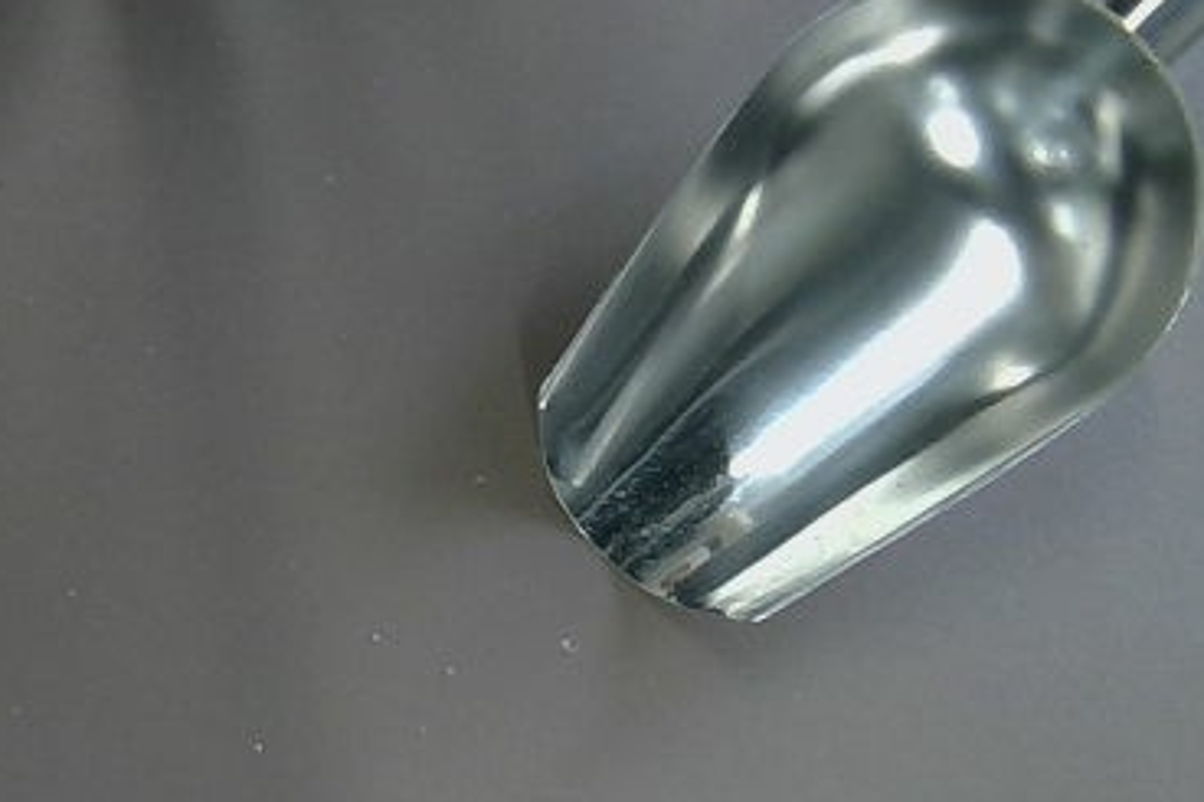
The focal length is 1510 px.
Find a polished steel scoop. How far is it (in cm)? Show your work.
Position in the image: (878, 276)
Edges: (835, 10), (1183, 298)
Span in the image = √((1183 − 835)² + (298 − 10)²) = 452 px
Real span ≈ 9.4 cm
Depth = focal length × real span ÷ span in the image = 1510 × 9.4 ÷ 452 = 31.4 cm
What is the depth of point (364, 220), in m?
0.349
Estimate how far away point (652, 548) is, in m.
0.339
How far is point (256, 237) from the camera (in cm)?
34.9
